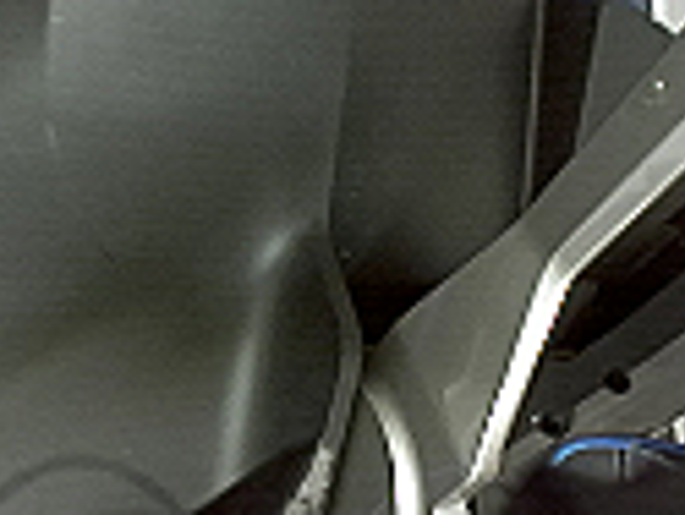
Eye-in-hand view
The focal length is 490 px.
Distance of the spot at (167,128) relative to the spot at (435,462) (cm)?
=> About 17.6 centimeters.
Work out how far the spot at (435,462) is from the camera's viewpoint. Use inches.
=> About 7.7 inches.
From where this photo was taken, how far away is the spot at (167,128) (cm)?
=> About 20.9 centimeters.
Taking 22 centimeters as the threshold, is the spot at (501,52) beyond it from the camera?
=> Yes.
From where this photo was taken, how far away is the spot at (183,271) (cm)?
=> About 22.2 centimeters.
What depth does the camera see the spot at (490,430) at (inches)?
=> About 7.1 inches.
